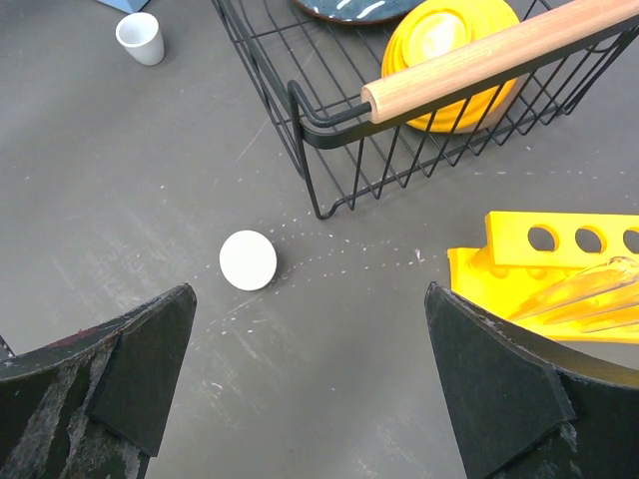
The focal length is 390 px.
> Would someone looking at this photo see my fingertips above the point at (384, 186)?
No.
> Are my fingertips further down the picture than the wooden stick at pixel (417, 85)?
Yes.
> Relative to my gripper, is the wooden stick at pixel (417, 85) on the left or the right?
Right.
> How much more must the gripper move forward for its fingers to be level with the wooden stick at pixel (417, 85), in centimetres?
Around 9 centimetres.
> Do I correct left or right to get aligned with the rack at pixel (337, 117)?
Right.
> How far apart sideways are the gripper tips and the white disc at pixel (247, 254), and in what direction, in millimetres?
Left: 59 millimetres.
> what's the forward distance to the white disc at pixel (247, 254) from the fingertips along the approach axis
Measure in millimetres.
Around 133 millimetres.
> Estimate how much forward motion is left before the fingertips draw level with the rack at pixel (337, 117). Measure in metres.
Around 0.08 metres.
